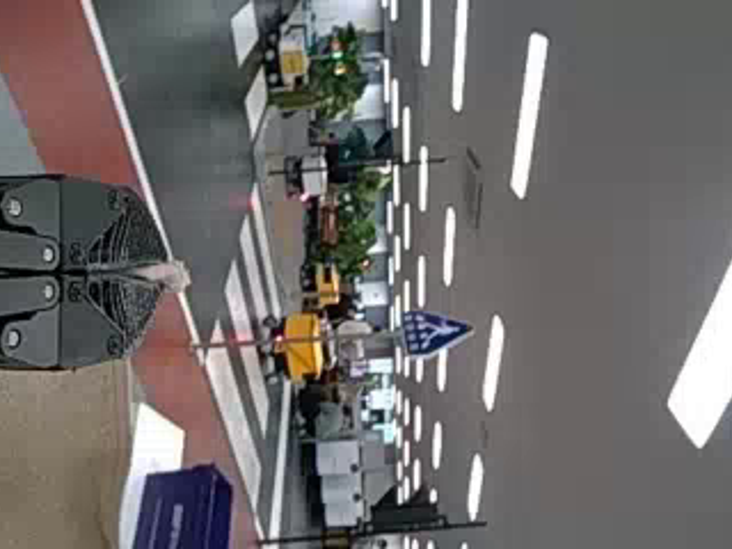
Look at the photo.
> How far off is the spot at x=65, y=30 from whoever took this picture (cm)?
Roughly 213.3 cm.
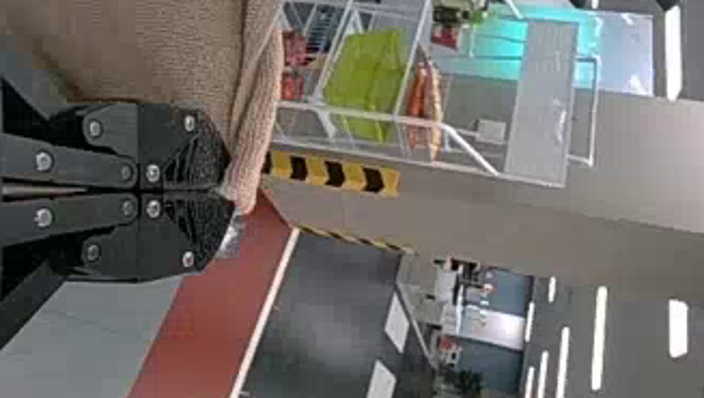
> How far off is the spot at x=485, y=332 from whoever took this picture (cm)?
Roughly 1291.5 cm.
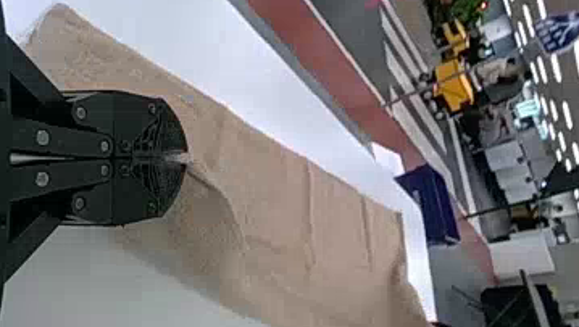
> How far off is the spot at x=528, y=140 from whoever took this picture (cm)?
Roughly 771.8 cm.
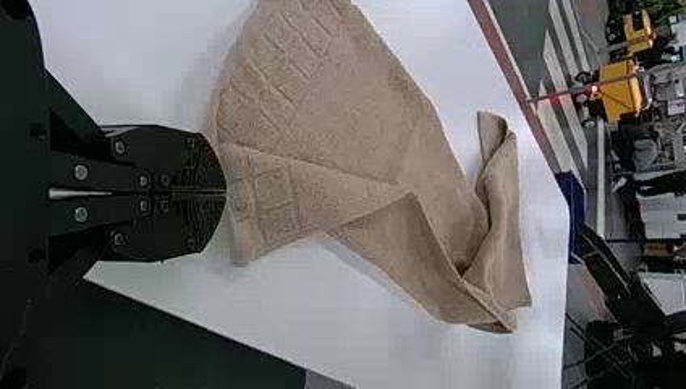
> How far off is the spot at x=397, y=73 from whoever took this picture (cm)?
Roughly 39.6 cm.
